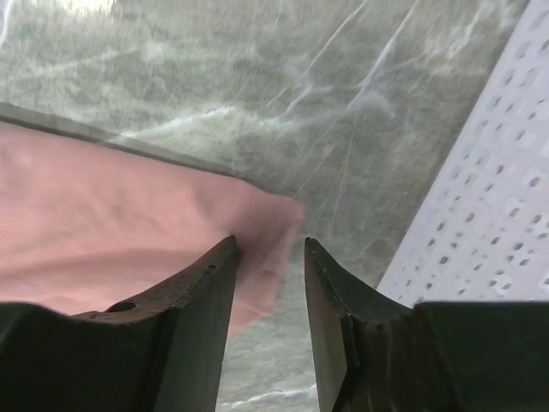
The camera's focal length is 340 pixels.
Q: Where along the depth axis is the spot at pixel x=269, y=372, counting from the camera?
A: I'd say 211 millimetres.
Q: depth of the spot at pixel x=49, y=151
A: Estimated at 127 millimetres.
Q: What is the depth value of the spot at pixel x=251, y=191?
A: The depth is 154 millimetres.
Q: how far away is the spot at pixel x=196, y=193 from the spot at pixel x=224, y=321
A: Looks like 57 millimetres.
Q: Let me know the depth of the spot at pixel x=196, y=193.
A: Maybe 147 millimetres.
